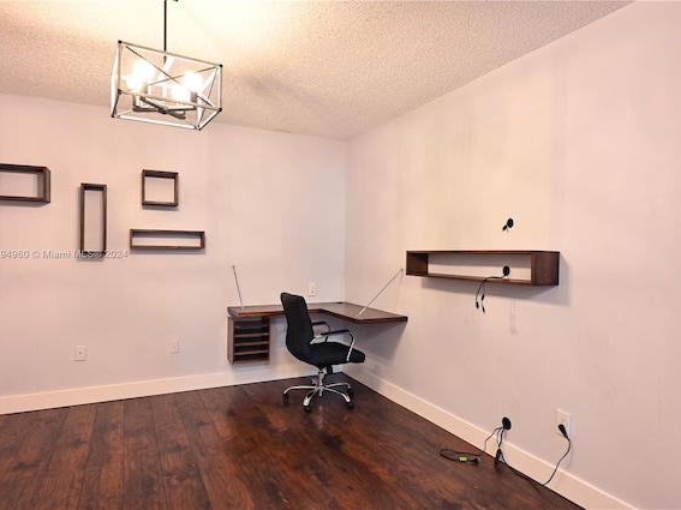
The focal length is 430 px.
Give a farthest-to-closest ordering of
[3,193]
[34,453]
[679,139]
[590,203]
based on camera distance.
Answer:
[3,193]
[34,453]
[590,203]
[679,139]

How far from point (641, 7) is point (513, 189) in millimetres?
1060

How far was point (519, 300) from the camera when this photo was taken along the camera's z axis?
8.50 feet

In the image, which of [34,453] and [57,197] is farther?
[57,197]

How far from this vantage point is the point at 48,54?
109 inches

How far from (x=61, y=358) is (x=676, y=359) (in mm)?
4192

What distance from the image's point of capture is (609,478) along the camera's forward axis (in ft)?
6.79

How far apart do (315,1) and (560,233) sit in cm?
175

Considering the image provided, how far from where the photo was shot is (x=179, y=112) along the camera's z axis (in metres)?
2.18

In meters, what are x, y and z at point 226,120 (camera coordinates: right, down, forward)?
(-1.06, -1.26, 4.09)

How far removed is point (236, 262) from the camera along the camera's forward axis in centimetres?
426

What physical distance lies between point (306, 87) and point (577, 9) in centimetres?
178

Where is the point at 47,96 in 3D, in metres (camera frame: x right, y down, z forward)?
(-2.33, -1.26, 3.55)

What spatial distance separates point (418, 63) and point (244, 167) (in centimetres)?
215

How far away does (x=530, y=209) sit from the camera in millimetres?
2530

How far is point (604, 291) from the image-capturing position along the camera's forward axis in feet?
6.92

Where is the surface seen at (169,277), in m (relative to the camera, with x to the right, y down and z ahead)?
(-1.55, 0.21, 4.00)

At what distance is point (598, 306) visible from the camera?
2138 mm

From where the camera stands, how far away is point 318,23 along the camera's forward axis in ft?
7.49

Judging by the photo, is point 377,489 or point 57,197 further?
point 57,197

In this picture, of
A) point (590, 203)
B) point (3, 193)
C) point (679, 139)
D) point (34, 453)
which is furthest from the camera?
point (3, 193)

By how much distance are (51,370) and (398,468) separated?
2915 millimetres

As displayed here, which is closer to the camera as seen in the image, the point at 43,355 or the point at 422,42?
the point at 422,42
